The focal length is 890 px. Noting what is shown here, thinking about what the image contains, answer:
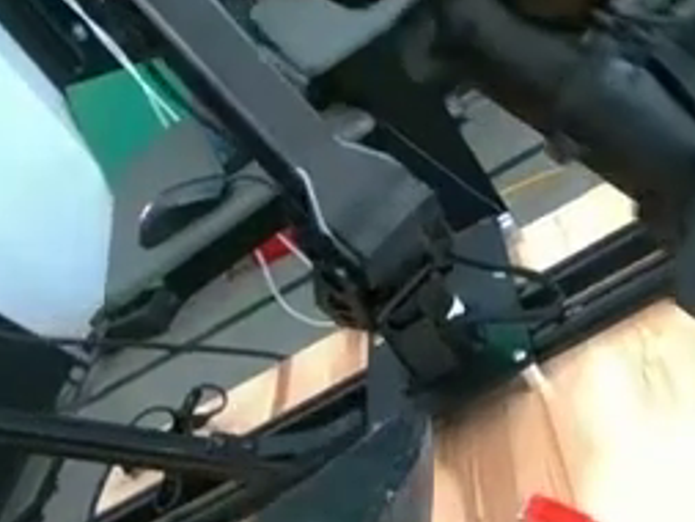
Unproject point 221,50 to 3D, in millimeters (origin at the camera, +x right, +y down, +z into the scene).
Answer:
(-67, -116, 520)

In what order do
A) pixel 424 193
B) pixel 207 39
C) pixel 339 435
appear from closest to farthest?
1. pixel 207 39
2. pixel 424 193
3. pixel 339 435

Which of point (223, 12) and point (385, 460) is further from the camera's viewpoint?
point (223, 12)

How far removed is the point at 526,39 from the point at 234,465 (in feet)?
1.386

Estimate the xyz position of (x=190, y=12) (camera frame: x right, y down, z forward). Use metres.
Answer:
(-0.082, -0.134, 0.514)

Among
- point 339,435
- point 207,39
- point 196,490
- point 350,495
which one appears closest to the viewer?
point 350,495

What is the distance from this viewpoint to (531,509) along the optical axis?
468 mm

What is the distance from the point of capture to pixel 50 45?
3.650 meters

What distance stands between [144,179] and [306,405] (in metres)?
0.838

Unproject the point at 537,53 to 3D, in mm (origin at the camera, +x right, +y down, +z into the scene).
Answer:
(68, -75, 319)

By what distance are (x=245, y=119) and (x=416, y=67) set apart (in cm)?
19.0

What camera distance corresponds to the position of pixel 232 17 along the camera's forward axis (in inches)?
20.63

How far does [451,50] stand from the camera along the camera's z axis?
1.102ft

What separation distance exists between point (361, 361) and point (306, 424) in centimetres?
7.4

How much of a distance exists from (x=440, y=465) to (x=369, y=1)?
33.5cm

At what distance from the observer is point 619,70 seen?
0.315 metres

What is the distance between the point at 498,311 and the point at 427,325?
0.193ft

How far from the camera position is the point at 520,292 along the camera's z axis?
635 mm

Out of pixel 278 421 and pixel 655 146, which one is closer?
pixel 655 146

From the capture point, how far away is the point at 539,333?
59.5 centimetres

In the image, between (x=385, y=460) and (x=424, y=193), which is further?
(x=424, y=193)

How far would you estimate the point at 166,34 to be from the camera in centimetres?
51.3

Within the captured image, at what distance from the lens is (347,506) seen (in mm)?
80
